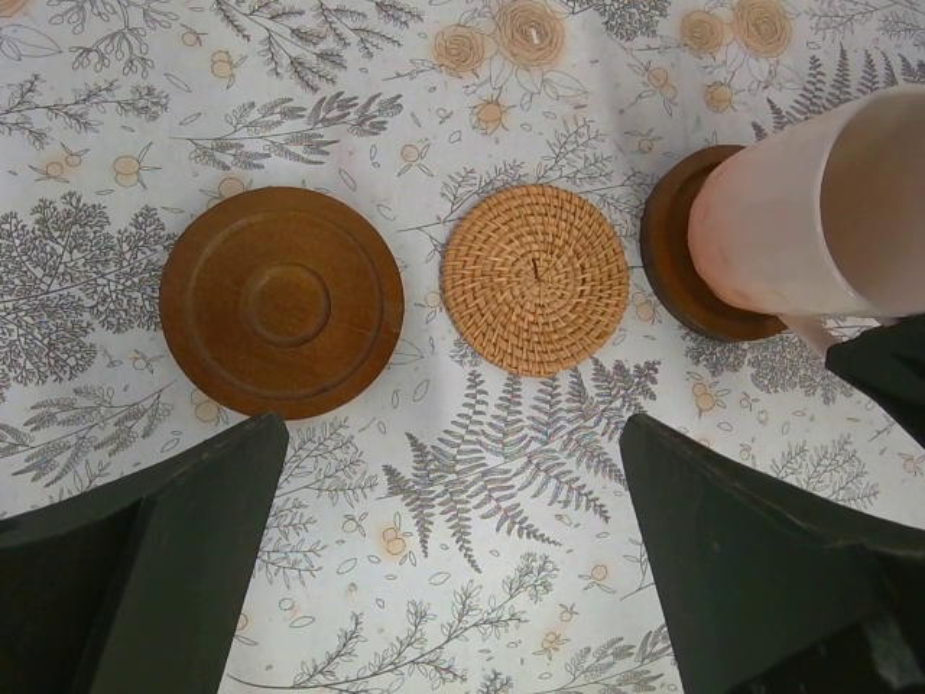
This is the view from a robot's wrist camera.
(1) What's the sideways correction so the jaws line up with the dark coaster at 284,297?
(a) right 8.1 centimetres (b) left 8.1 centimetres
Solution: (b) left 8.1 centimetres
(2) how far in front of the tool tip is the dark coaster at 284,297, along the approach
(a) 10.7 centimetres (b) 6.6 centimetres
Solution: (a) 10.7 centimetres
